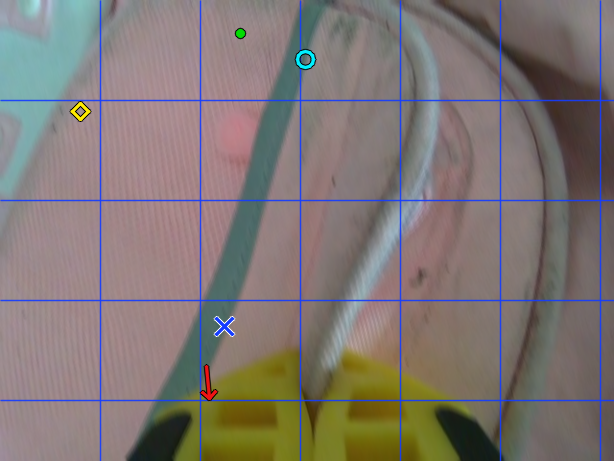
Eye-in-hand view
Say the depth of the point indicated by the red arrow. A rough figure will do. ~3 inches
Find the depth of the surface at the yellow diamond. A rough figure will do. ~5 inches
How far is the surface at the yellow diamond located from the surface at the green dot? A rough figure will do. ~2 inches
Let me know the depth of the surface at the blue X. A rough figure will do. ~4 inches
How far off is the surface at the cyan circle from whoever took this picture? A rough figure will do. ~4 inches
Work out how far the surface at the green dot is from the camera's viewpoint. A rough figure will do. ~5 inches
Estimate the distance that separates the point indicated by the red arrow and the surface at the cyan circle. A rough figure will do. ~4 inches
